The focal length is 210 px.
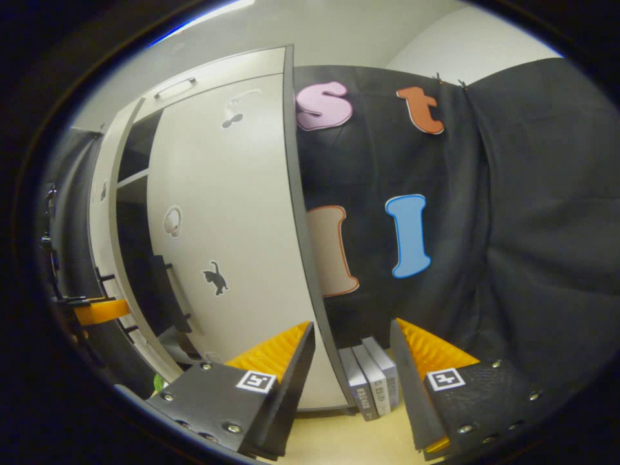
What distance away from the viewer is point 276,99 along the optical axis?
97 millimetres

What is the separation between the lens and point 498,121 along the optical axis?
6.11 inches

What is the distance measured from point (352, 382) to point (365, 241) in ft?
0.508

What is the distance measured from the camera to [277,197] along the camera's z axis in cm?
9.9

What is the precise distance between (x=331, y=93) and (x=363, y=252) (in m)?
0.222

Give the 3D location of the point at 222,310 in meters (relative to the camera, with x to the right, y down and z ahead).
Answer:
(-0.052, 0.048, 0.102)

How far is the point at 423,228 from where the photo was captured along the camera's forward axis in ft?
0.691

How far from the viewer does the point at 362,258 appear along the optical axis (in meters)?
0.215

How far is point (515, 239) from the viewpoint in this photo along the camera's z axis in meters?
0.164

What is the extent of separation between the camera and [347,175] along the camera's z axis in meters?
0.207

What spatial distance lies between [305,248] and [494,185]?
26.8 cm

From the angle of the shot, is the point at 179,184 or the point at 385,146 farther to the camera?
the point at 385,146

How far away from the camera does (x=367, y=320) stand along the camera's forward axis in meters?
0.224

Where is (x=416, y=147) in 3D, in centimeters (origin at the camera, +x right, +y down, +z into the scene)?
(12.1, -11.8, 20.5)

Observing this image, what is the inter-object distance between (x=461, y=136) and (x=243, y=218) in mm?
289

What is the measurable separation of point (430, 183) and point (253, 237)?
0.210 metres

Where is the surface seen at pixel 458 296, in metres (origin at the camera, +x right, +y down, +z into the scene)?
(0.199, 0.102, 0.218)

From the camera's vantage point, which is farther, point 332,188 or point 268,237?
point 332,188

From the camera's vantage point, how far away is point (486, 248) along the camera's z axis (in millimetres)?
204

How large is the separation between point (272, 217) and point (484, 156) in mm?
288
